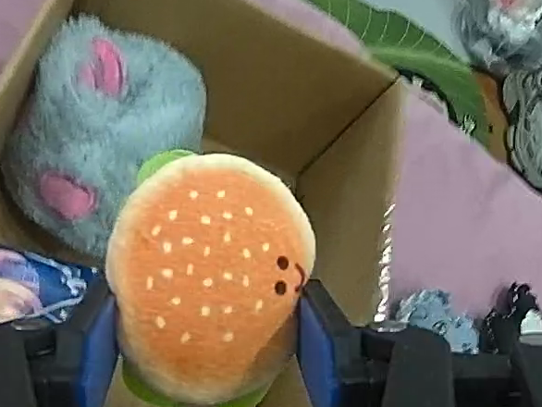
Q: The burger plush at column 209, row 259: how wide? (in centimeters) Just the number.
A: 3.8
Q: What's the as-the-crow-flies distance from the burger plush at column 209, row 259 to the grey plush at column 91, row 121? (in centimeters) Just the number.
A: 12.5
